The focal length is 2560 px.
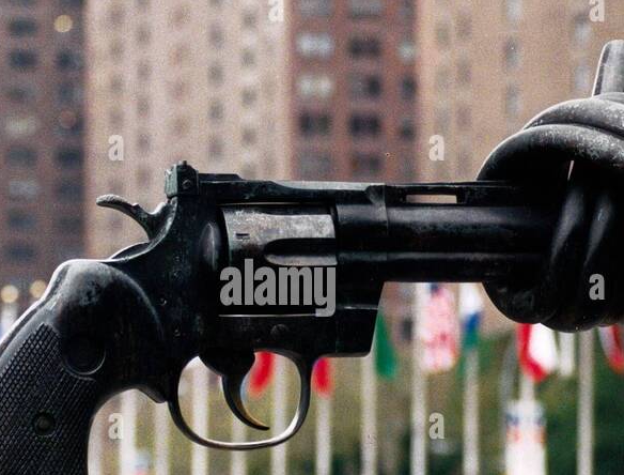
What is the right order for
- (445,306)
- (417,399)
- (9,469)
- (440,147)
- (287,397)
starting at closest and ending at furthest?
(9,469) < (440,147) < (445,306) < (417,399) < (287,397)

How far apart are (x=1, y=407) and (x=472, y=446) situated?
4216cm

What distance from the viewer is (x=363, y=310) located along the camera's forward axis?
11.0m

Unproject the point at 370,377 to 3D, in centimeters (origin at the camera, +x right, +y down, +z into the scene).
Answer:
(134, 320, 5888)

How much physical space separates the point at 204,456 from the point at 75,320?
206ft

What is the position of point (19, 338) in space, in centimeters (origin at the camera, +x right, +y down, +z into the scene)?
(-122, 42, 1072)

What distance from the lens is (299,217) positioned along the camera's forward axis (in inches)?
428

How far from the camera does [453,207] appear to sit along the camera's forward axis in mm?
10968

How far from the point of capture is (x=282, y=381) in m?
66.2

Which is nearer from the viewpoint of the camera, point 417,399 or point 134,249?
point 134,249

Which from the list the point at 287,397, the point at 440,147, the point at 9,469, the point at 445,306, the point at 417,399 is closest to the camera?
the point at 9,469

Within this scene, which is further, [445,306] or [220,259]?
[445,306]

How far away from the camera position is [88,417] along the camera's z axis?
35.3 feet

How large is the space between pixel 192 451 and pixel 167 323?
206 ft

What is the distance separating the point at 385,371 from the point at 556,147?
31402 millimetres

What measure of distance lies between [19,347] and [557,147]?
95.2 inches

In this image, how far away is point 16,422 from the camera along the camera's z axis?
10.7m

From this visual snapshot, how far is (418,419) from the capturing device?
2049 inches

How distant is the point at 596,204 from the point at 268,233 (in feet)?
4.62

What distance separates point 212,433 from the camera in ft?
256

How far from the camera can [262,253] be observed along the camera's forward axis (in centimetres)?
1074

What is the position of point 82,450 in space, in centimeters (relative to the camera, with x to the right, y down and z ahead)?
(-97, 90, 1081)

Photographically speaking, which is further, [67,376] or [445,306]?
[445,306]
